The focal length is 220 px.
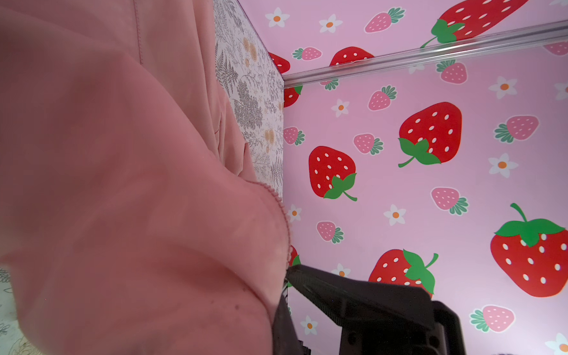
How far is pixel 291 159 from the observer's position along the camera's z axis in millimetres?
827

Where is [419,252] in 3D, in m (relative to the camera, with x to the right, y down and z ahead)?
(0.408, 0.213, 0.672)

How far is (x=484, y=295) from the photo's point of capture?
614 mm

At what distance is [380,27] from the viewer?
2.022ft

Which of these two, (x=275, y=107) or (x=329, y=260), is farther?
(x=329, y=260)

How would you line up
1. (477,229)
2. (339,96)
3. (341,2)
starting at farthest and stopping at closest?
1. (339,96)
2. (477,229)
3. (341,2)

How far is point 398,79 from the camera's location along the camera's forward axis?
0.73 metres

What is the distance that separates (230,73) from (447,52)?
2.188 feet

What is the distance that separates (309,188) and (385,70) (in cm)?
45.1

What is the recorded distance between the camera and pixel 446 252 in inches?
25.59

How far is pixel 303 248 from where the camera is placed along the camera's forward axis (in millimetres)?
784

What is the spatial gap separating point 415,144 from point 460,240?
285 millimetres

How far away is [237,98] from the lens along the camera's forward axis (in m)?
0.47

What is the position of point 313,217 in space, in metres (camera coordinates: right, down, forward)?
(0.103, 0.136, 0.783)

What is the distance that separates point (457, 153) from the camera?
26.14 inches

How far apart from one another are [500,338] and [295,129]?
2.667 feet

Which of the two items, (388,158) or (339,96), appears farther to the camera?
(339,96)

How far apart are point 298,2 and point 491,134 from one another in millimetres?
626

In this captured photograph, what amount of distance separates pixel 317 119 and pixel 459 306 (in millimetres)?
679

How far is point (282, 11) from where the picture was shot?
0.55 meters

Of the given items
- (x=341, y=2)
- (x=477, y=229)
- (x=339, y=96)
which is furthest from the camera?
(x=339, y=96)

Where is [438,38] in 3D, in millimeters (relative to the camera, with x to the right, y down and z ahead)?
(444, -375, 658)

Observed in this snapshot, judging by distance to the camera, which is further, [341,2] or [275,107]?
[275,107]
